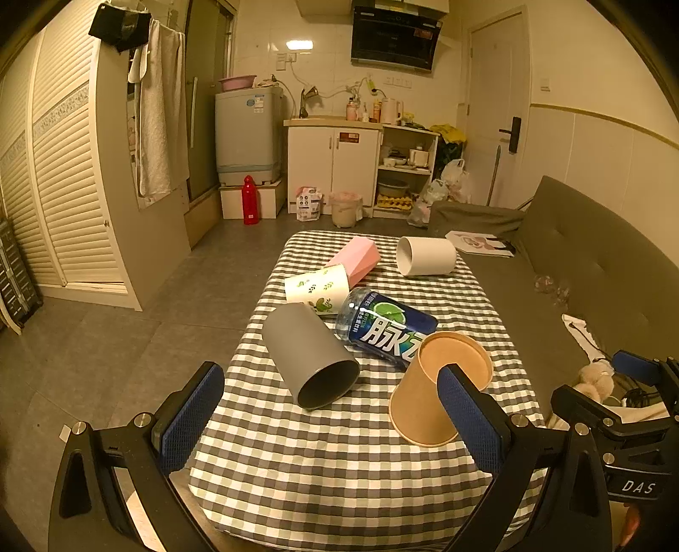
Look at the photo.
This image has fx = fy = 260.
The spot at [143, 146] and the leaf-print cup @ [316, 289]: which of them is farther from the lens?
the spot at [143, 146]
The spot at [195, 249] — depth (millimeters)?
~1580 millimeters
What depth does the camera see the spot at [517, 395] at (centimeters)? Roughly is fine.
~25 centimeters
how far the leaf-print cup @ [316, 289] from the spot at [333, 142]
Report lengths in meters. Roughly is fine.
~1.82 meters
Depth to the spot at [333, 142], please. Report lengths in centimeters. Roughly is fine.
~176 centimeters
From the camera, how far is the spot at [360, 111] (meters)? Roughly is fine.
~1.73 meters
